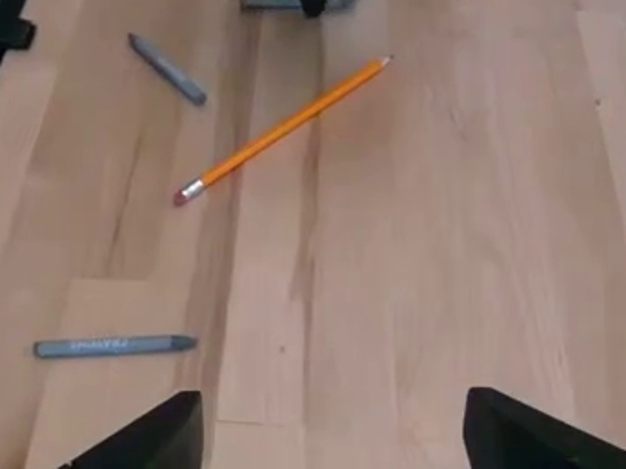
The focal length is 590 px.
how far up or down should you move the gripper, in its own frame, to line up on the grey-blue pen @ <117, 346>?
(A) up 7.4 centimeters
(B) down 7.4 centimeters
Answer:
B
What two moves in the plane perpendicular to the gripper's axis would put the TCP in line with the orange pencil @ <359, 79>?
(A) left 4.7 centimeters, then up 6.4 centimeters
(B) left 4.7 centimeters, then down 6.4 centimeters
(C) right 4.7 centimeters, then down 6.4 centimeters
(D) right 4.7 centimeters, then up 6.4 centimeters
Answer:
D
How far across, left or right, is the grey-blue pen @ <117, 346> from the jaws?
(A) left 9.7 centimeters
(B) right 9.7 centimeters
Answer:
A
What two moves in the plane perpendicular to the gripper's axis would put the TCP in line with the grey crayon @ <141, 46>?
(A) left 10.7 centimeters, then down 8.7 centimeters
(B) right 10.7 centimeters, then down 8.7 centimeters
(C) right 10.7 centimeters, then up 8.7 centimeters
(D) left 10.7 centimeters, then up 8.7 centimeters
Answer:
D
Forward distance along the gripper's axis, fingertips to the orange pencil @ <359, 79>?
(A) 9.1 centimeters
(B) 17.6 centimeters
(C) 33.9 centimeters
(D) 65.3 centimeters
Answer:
C
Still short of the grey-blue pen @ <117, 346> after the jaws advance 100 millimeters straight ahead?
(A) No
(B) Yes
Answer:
B
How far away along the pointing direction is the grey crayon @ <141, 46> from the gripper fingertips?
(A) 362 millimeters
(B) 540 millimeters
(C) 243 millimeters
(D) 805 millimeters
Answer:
A
